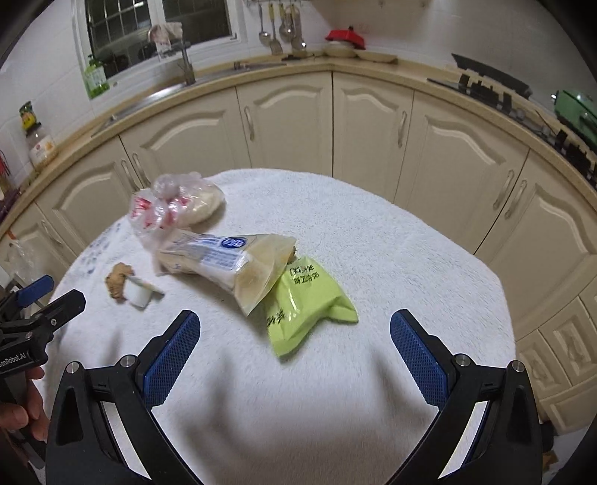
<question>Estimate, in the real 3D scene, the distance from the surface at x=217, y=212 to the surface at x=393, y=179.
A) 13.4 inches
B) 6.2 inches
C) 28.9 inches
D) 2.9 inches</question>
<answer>C</answer>
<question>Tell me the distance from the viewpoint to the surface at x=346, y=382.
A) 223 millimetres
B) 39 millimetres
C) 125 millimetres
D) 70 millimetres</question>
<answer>C</answer>
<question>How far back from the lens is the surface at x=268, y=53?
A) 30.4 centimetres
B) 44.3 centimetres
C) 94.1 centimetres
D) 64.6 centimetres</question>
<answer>C</answer>
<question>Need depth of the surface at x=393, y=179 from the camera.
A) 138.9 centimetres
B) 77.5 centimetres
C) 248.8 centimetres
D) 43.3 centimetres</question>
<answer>B</answer>
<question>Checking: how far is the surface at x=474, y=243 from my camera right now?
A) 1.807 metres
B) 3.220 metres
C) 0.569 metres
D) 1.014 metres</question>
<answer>C</answer>
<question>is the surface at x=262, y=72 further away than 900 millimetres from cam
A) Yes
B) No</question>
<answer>B</answer>
